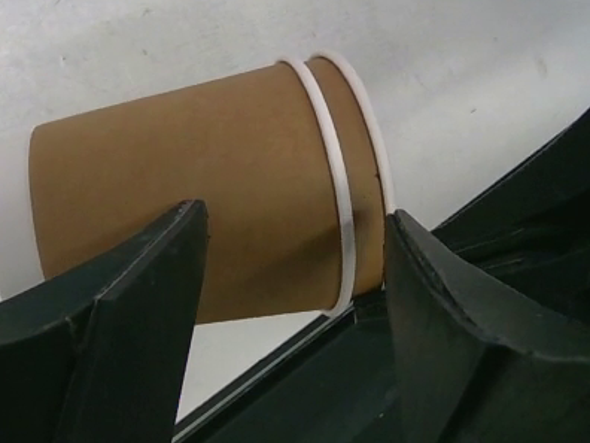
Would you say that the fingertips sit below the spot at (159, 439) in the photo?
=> no
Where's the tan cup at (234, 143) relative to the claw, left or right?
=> left
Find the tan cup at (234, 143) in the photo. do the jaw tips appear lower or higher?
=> lower
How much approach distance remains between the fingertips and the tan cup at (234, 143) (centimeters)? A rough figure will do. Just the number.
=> 2
